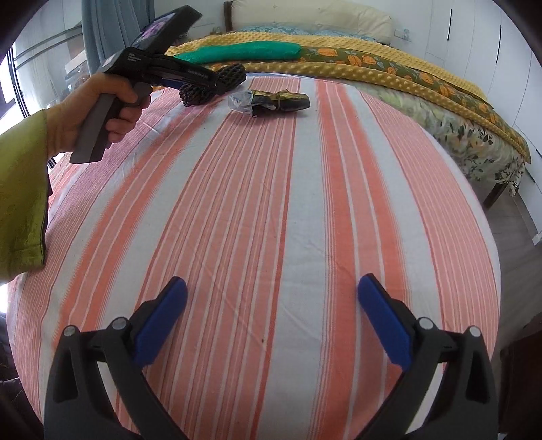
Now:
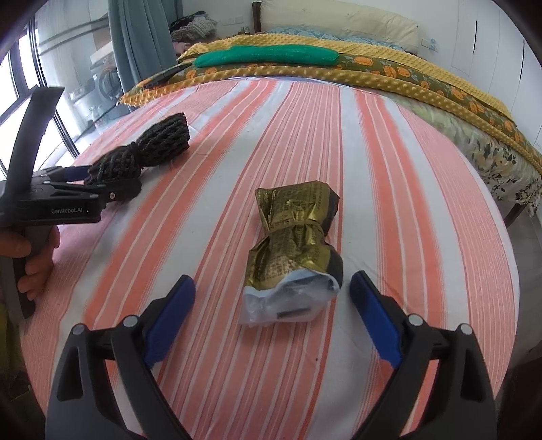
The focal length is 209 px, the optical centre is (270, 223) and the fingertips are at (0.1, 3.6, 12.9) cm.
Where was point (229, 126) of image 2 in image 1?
[188, 125]
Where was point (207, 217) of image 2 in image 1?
[163, 210]
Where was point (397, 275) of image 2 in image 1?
[348, 252]
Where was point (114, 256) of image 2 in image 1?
[84, 255]
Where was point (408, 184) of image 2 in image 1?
[362, 164]
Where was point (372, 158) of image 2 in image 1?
[325, 142]
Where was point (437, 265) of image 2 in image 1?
[395, 242]
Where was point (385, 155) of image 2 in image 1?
[340, 138]
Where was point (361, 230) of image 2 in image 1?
[310, 210]
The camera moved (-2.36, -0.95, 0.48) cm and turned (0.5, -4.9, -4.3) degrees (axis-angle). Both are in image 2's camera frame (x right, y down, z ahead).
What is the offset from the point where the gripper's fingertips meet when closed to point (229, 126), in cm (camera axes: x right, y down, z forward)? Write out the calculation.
Match in image 1: (188, 125)
Lens distortion: too large to triangulate
Depth ≈ 22.6 cm
Right of the camera ≈ -4.9 cm
Down from the camera ≈ -11.6 cm
Offset = (right, down, depth) - fingertips = (-4.9, -11.6, 22.6) - (0.1, 3.6, 12.9) = (-5.0, -15.2, 9.7) cm
Between the fingers? no
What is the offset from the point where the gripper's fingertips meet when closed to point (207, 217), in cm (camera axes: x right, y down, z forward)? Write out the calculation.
Match in image 1: (163, 210)
Lens distortion: too large to triangulate
Depth ≈ 14.6 cm
Right of the camera = (x - centre x) × depth / focal length = (207 - 270) × 14.6 / 209 = -4.4 cm
Down from the camera = (y - centre y) × depth / focal length = (217 - 223) × 14.6 / 209 = -0.4 cm
Offset = (right, down, depth) - fingertips = (-4.4, -0.4, 14.6) - (0.1, 3.6, 12.9) = (-4.5, -4.0, 1.7) cm
Between the fingers? no
